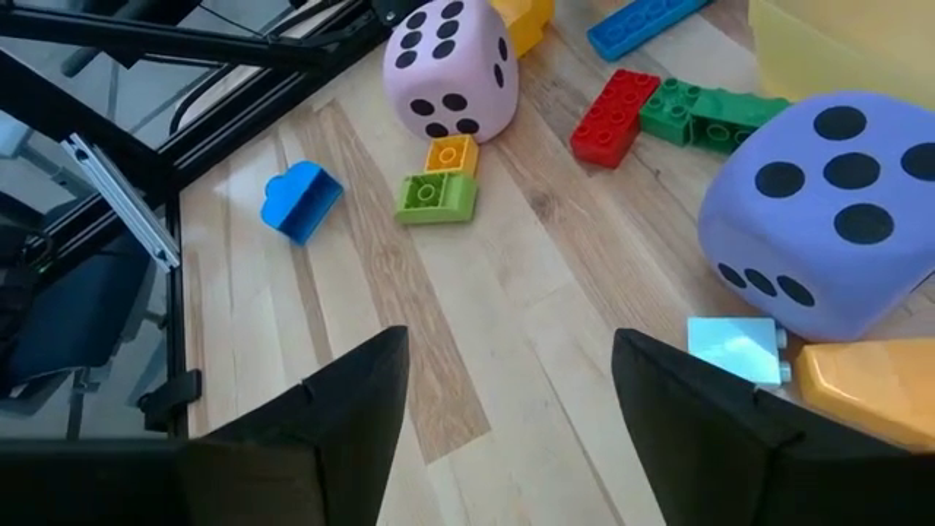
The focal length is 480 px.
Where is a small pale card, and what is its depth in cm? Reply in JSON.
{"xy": [735, 348], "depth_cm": 22.7}
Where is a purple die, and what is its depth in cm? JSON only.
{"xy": [826, 219], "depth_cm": 17.7}
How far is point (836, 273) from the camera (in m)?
0.173
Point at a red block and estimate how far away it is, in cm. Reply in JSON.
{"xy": [614, 114], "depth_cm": 30.9}
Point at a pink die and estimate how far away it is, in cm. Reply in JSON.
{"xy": [450, 66], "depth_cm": 30.7}
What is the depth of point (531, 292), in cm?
30.2
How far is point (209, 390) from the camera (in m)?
0.381
